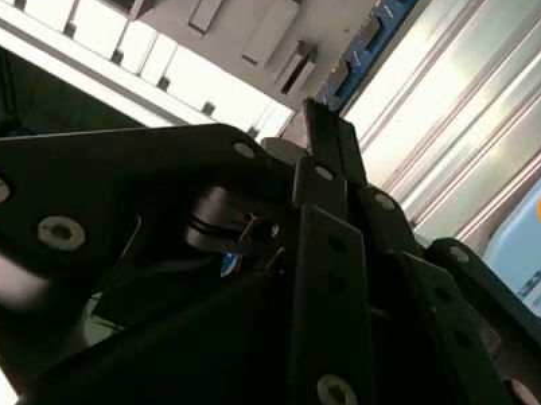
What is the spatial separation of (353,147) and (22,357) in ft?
0.339

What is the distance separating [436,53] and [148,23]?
207 millimetres

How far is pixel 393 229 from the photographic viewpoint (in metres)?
0.119

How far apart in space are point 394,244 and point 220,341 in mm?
53

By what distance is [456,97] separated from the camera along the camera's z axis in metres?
0.385

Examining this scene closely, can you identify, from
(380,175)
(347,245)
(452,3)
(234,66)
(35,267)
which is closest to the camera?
(35,267)

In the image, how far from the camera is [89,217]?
7.8cm

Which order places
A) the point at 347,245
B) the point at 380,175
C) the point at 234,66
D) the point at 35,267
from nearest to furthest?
1. the point at 35,267
2. the point at 347,245
3. the point at 234,66
4. the point at 380,175

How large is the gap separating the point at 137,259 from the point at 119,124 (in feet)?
4.283

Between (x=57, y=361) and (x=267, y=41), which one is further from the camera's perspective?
(x=267, y=41)

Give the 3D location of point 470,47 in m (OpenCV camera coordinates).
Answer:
(0.140, -0.108, 0.364)

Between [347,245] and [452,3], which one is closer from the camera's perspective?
[347,245]

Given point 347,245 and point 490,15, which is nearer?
point 347,245

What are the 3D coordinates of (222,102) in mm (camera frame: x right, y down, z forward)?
(-37, -78, 414)

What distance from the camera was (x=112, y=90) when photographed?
1.382ft

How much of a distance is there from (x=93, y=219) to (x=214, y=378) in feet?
0.095

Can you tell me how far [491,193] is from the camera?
1.401 ft

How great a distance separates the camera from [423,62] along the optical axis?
1.227 ft

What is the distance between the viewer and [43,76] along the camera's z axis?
1.288 meters

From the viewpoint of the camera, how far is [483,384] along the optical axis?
7.9cm

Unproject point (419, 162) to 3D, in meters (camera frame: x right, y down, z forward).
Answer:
(0.118, -0.032, 0.420)

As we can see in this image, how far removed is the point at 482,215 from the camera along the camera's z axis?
44.1 cm
